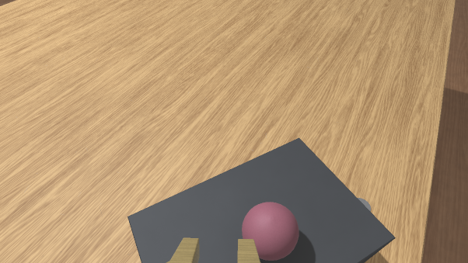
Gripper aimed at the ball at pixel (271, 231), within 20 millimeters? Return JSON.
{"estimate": false}
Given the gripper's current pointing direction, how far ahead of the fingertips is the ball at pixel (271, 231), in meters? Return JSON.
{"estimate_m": 0.04}
